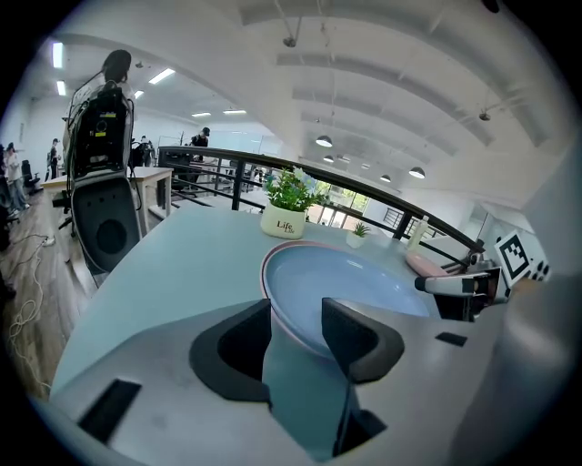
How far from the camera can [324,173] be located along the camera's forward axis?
0.909m

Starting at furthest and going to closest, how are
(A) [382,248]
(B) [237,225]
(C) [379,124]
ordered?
(C) [379,124] → (A) [382,248] → (B) [237,225]

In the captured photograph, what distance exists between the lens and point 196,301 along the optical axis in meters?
0.137

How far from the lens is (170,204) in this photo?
4.176 feet

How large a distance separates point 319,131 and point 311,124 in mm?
515

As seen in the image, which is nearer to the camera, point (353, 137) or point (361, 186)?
point (361, 186)

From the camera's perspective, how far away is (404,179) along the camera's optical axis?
5.438m

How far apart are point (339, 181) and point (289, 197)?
0.713 metres

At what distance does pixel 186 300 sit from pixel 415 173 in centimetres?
515.0

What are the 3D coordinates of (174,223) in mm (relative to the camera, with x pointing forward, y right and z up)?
(267, -286, 21)

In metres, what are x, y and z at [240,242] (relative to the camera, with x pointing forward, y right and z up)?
(0.285, -0.115, -0.022)

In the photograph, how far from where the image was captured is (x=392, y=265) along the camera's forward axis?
15.78 inches

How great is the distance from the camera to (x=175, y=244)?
21.2cm

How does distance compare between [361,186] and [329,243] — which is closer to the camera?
[329,243]

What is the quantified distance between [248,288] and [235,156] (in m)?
1.219

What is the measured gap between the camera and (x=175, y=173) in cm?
181.2

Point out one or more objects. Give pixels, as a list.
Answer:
- blue plate (346, 282)

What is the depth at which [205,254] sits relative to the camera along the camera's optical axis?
0.217 m
